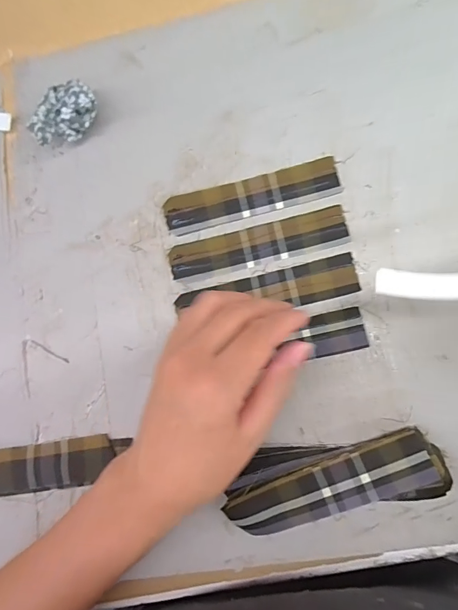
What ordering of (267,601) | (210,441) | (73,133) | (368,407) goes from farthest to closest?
(73,133)
(368,407)
(267,601)
(210,441)

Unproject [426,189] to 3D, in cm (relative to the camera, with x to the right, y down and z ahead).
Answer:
(15.2, -8.9, 29.6)

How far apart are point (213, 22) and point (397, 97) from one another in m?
0.171

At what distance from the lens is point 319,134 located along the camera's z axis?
31.3 centimetres

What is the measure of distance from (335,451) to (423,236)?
0.173 meters

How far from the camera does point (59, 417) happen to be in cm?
30.8

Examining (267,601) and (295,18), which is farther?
(295,18)

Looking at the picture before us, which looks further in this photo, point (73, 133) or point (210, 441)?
point (73, 133)

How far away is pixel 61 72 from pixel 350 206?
278 millimetres

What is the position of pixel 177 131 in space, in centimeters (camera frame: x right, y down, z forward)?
(-4.4, -14.6, 32.6)

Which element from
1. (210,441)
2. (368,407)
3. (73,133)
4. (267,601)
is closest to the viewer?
(210,441)

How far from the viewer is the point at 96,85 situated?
33.3 centimetres

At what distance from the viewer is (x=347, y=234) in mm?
300

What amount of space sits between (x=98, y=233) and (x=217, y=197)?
103 millimetres

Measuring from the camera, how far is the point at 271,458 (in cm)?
27.3

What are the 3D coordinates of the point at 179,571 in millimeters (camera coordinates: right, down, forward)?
(-36, 192, 277)

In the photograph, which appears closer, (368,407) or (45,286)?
(368,407)

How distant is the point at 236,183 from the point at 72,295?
0.164 metres

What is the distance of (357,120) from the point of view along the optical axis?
12.20 inches

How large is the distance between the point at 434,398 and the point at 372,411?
45mm

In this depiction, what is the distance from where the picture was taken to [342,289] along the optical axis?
11.65 inches

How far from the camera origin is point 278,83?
32.4 centimetres

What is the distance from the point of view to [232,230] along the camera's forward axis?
1.019 ft
